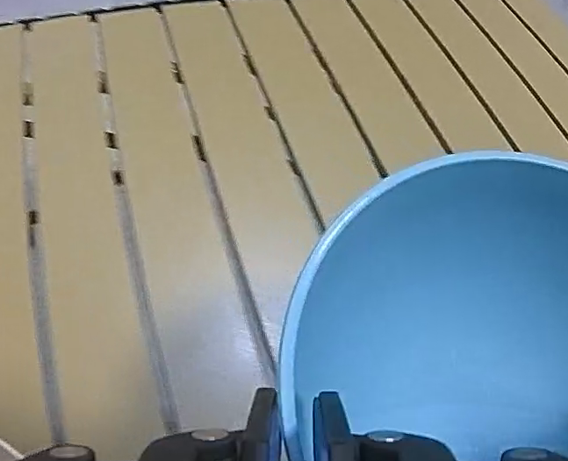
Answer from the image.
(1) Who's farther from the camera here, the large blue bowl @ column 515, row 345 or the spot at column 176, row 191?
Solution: The spot at column 176, row 191
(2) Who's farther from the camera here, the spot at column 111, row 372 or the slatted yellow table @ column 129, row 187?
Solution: The slatted yellow table @ column 129, row 187
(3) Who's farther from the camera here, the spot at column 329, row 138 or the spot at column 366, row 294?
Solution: The spot at column 329, row 138
